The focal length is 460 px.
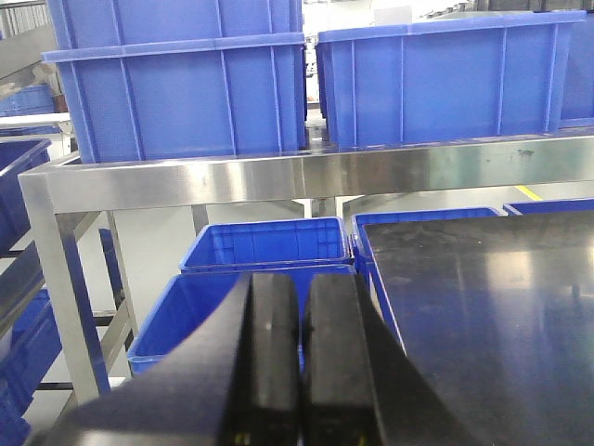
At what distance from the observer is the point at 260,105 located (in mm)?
633

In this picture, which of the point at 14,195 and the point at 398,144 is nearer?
the point at 398,144

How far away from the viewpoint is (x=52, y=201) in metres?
0.63

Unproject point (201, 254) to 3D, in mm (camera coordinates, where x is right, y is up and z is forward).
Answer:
(-230, -144, 1237)

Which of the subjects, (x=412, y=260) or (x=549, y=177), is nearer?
(x=412, y=260)

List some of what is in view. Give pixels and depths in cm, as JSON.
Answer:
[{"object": "steel shelf", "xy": [306, 177], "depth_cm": 61.2}]

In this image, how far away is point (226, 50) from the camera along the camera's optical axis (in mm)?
615

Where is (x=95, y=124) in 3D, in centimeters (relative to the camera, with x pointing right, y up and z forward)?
(-27.1, 10.7, 65.1)

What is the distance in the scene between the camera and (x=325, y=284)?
0.358 feet

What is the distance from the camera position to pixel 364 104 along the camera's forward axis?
64.3 cm

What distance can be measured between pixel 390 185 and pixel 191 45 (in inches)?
12.60

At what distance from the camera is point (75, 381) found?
70.7 centimetres

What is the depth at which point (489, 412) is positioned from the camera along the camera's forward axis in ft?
0.98

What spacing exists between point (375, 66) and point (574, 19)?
0.27m

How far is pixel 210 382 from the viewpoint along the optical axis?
0.07 metres

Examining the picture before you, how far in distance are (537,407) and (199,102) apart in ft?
1.70

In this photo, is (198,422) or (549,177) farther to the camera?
(549,177)

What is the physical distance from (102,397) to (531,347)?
37.1 cm
